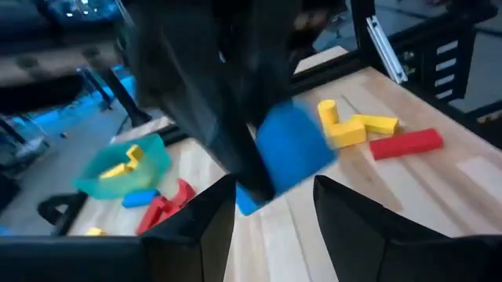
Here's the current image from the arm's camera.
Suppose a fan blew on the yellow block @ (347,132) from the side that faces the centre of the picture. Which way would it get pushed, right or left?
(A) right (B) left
A
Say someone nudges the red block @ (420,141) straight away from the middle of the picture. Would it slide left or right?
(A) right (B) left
A
